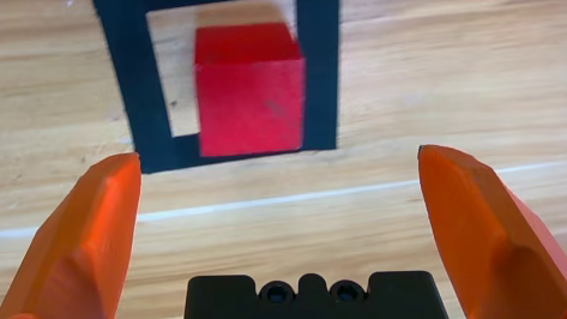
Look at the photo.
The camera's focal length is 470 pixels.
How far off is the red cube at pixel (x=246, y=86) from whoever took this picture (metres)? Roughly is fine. Looks like 0.17 metres.
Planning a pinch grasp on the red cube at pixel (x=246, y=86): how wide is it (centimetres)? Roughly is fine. I'd estimate 4 centimetres.
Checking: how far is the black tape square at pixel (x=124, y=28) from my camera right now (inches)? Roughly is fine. Roughly 8 inches from the viewpoint.
